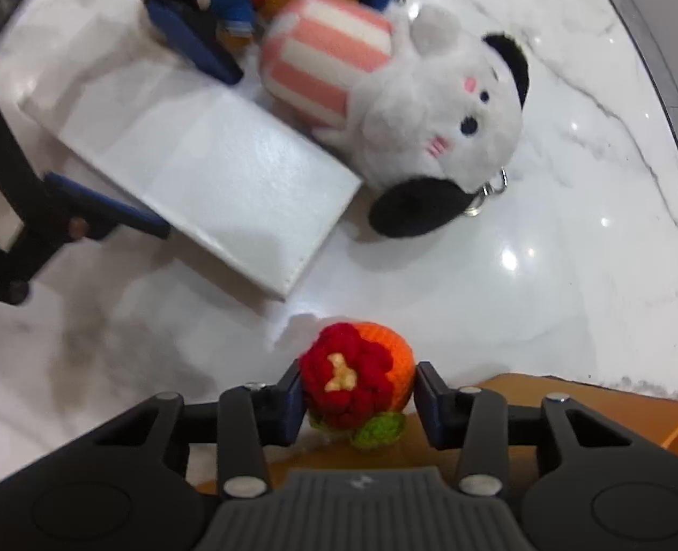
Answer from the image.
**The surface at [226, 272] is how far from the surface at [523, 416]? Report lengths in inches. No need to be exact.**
5 inches

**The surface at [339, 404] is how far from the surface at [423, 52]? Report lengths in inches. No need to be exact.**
5 inches

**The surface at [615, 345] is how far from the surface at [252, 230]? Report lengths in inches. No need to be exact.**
10 inches

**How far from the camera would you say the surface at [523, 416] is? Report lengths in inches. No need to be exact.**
3 inches

